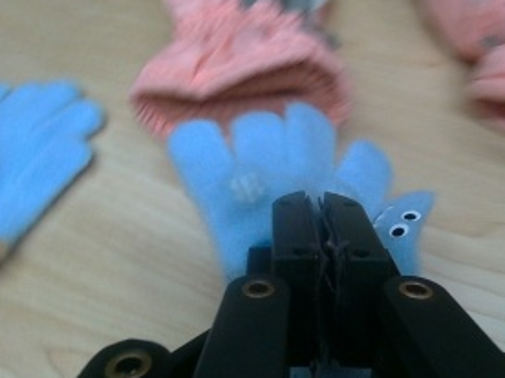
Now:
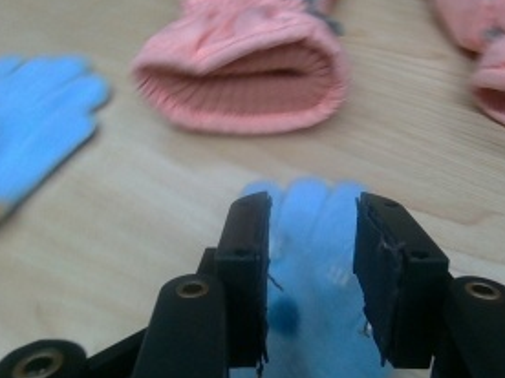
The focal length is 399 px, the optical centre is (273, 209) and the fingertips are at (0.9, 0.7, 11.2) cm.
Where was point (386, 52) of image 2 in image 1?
[382, 61]
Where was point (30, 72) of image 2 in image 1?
[20, 99]
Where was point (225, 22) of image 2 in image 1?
[222, 43]
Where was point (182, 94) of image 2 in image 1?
[181, 118]
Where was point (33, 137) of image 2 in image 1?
[30, 168]
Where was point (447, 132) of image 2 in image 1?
[448, 142]
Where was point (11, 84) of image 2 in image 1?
[2, 114]
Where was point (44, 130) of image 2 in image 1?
[41, 160]
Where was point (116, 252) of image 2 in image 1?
[121, 286]
